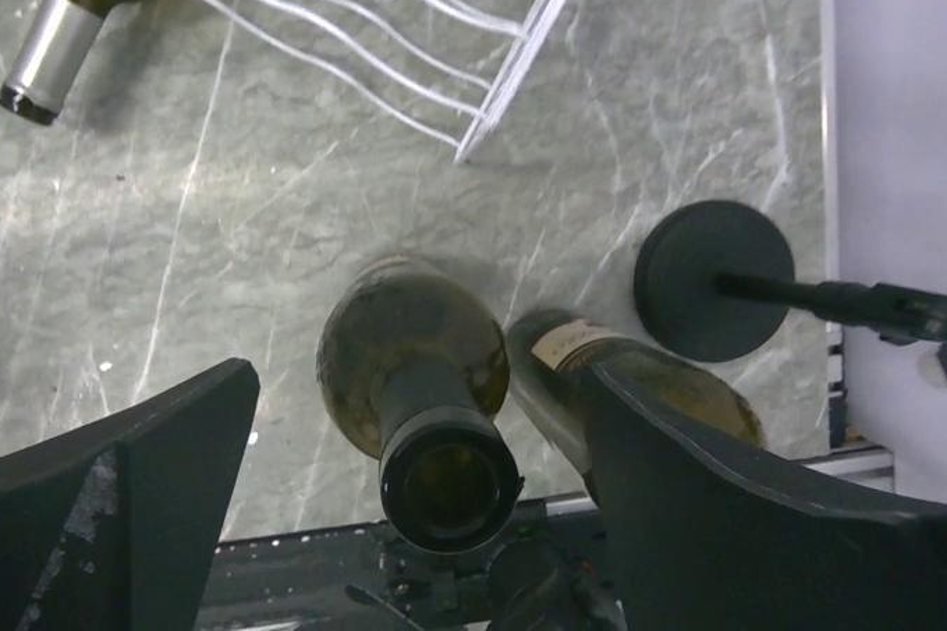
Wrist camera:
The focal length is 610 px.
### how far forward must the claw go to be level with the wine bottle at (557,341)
11.2 cm.

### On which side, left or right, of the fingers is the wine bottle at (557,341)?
Right.

